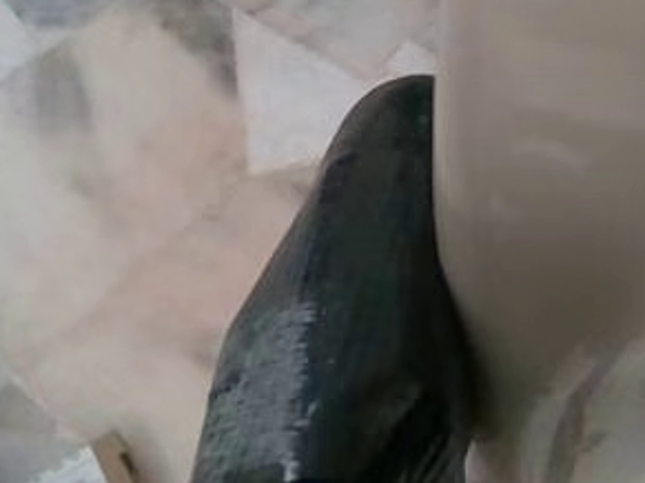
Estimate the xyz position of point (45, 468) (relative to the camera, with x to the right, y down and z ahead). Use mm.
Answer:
(-227, 187, 816)

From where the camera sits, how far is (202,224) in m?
0.93

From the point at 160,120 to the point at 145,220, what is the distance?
127 millimetres

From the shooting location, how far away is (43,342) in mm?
878

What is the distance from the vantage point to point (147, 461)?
0.81 metres

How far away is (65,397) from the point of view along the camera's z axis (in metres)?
0.85

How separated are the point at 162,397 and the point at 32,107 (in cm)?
38.1

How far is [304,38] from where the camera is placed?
1.05 metres

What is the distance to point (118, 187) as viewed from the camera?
961 millimetres

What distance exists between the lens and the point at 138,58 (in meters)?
1.05

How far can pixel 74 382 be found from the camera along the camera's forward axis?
0.86 meters

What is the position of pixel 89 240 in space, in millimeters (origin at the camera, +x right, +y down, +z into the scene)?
(-226, -4, 931)

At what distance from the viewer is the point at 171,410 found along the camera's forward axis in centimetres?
83.2

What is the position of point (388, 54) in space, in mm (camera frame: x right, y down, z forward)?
(77, -218, 1032)
